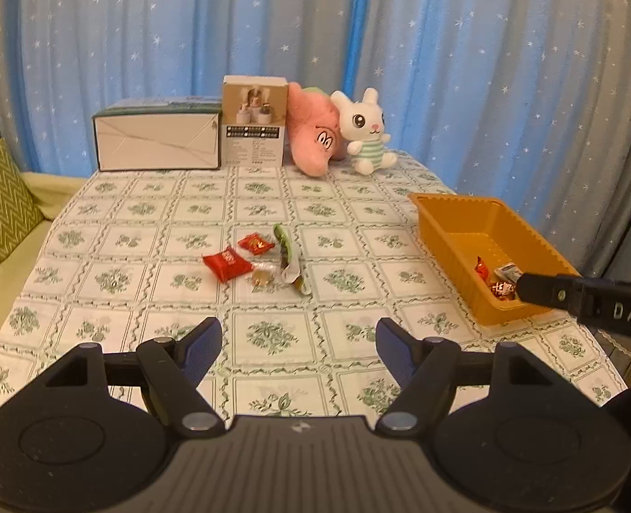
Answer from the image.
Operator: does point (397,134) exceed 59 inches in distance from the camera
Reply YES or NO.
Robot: NO
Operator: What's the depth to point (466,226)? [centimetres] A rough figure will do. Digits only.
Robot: 57
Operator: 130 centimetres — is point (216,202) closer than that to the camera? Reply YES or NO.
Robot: YES
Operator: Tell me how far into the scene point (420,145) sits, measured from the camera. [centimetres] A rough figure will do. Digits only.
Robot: 97
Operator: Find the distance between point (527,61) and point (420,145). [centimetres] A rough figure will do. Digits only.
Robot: 44
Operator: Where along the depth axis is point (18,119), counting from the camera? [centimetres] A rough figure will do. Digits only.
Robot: 87
